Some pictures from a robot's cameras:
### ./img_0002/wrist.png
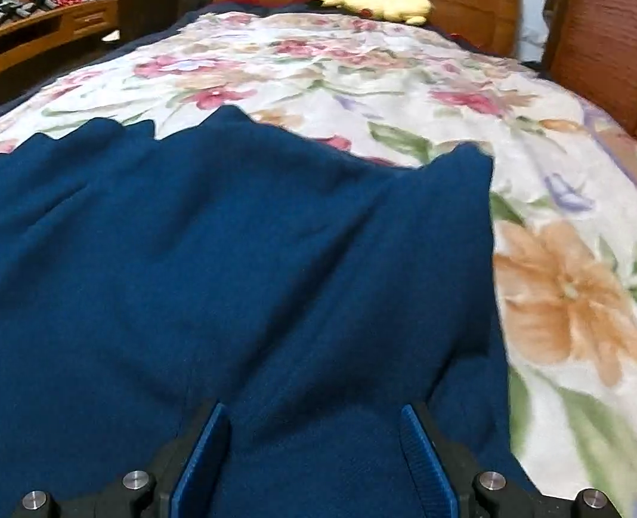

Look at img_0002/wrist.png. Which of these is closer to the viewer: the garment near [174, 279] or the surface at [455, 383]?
the surface at [455, 383]
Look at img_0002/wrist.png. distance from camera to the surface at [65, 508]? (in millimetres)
57 mm
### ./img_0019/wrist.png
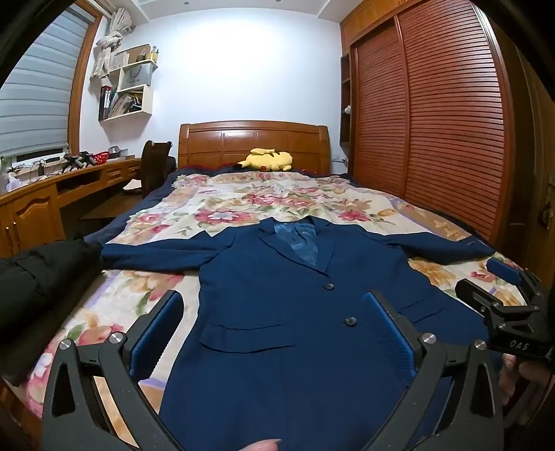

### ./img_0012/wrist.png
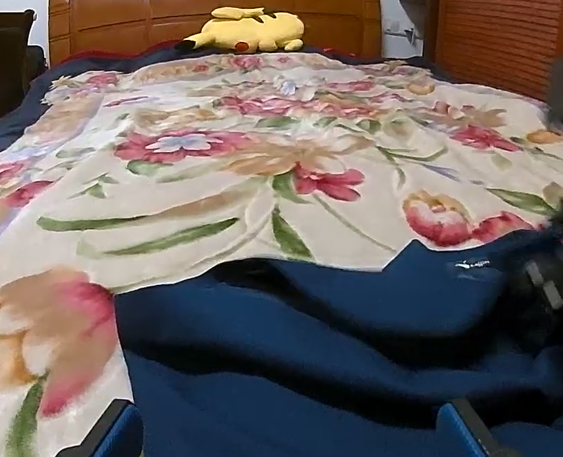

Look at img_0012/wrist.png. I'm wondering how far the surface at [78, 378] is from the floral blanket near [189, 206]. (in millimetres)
209 mm
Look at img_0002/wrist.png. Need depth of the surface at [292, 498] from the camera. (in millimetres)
87 mm
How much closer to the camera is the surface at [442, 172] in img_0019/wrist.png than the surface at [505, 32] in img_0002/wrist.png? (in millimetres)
592 mm
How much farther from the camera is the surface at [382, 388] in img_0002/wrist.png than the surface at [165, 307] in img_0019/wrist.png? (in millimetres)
32 mm
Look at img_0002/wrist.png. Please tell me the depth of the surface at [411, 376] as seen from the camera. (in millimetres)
124 mm
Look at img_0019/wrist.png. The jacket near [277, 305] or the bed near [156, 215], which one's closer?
the jacket
